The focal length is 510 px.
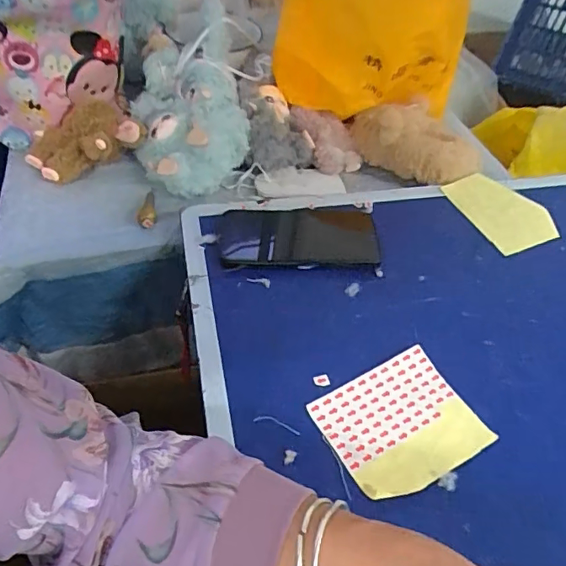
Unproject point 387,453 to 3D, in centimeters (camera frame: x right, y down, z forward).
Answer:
(8.1, 13.3, 39.9)

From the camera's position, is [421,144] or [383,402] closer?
[383,402]

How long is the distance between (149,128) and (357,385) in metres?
0.394

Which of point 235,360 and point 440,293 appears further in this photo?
point 440,293

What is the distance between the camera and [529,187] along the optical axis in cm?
64.6

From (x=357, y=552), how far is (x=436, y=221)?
0.395 meters

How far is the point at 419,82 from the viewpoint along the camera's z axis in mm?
668

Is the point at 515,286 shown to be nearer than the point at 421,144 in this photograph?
Yes

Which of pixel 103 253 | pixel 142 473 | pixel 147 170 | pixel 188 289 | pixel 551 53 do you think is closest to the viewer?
pixel 142 473

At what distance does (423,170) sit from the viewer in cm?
62.5

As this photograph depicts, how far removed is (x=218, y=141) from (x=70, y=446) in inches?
15.16

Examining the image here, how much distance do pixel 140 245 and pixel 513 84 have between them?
120.5 cm

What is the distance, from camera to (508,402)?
0.440 meters

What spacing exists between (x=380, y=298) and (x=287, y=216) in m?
0.138

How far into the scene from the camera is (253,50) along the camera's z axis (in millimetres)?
709

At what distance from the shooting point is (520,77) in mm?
1323

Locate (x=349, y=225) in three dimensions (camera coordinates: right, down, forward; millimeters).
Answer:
(74, -64, 564)

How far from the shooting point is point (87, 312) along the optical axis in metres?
0.607

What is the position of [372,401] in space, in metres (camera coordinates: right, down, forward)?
(0.075, 0.099, 0.426)

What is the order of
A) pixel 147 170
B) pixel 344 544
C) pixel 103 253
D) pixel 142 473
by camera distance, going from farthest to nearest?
pixel 147 170, pixel 103 253, pixel 142 473, pixel 344 544

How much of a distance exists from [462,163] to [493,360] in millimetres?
285

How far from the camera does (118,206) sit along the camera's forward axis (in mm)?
598

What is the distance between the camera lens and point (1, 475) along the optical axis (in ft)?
0.831
